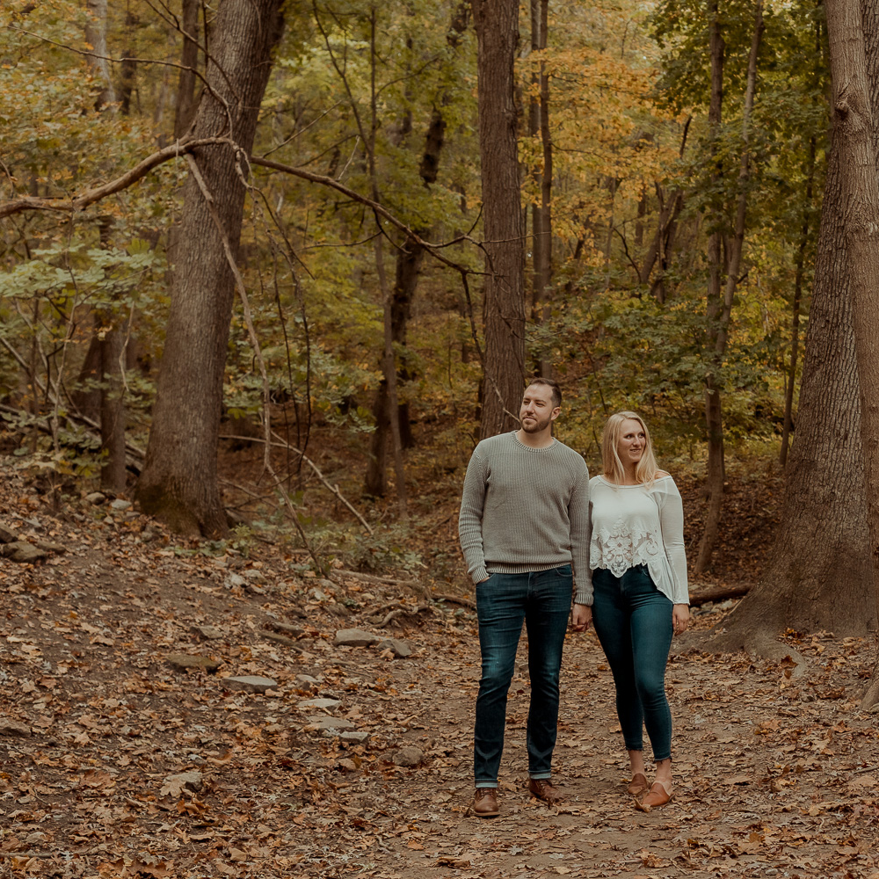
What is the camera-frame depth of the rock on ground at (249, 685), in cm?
654.7
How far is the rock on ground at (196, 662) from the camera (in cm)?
650.4
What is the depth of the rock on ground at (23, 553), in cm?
738.7
